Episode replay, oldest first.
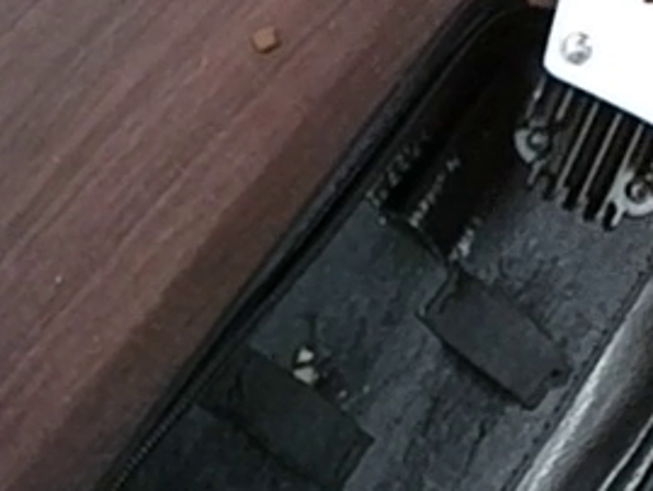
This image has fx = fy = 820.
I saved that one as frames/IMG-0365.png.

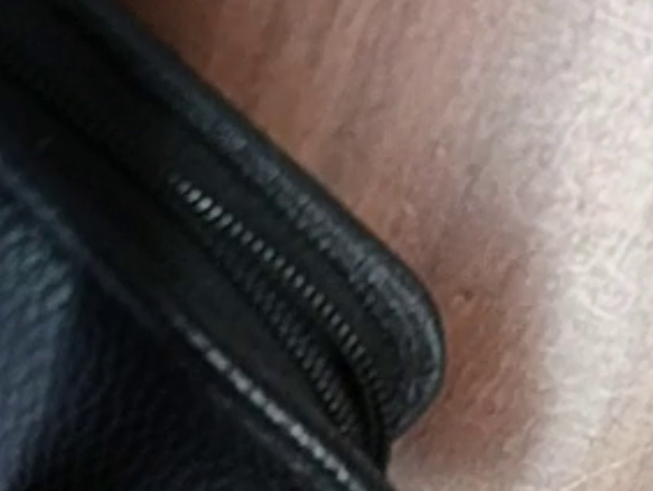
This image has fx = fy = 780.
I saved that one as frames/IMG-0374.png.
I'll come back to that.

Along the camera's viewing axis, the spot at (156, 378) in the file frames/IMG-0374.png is 3in out.
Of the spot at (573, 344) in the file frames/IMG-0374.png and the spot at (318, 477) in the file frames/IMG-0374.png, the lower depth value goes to the spot at (318, 477) in the file frames/IMG-0374.png.
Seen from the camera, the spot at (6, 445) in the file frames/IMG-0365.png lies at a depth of 9in.
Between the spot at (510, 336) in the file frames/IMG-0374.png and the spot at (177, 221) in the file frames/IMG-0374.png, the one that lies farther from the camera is the spot at (510, 336) in the file frames/IMG-0374.png.
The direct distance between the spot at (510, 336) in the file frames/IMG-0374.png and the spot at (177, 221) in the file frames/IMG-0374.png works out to 2in.
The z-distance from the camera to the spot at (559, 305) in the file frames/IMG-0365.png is 9in.
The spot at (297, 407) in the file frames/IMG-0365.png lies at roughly 7in from the camera.
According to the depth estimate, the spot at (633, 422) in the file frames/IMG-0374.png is 5in from the camera.
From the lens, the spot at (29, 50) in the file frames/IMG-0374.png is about 3in away.
